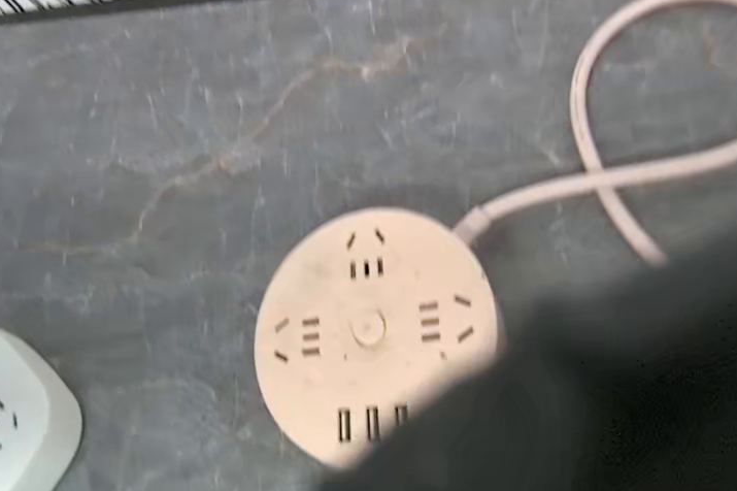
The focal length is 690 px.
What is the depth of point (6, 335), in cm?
37.1
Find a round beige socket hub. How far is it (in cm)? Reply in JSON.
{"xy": [377, 312], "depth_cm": 30.0}
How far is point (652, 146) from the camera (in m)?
0.32
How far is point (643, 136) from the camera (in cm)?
32.4
